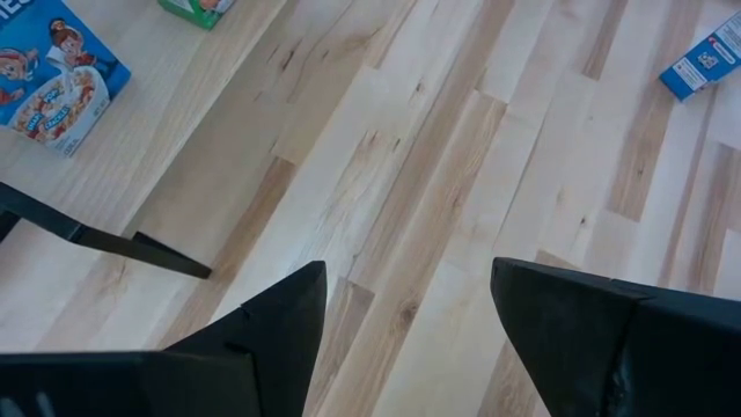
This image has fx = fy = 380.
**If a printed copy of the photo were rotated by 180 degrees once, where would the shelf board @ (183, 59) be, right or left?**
right

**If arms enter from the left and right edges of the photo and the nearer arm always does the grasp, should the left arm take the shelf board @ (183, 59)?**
yes

